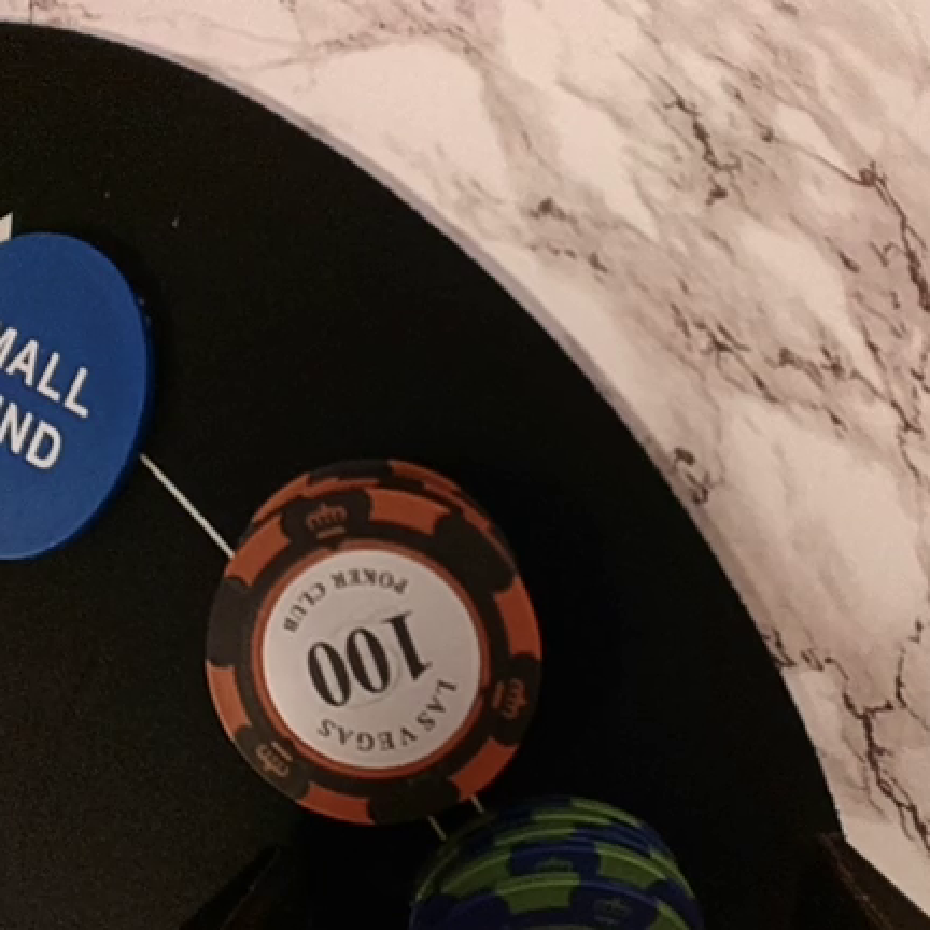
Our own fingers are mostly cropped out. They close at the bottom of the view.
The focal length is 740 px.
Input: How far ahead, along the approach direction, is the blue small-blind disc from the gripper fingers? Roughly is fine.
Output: 3 cm.
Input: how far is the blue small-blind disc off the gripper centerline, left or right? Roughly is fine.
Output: 8 cm left.
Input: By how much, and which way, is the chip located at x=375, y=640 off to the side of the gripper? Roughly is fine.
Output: 2 cm left.
